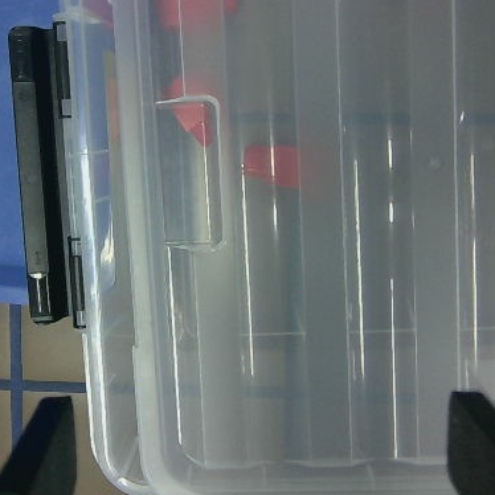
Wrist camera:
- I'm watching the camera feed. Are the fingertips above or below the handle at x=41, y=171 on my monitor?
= below
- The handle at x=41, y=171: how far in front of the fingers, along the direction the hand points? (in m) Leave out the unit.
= 0.199
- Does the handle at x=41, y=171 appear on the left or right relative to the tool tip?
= left
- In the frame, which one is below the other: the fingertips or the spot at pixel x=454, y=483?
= the spot at pixel x=454, y=483
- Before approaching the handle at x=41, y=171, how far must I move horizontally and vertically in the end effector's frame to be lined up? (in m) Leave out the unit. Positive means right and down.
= [-0.111, -0.044]
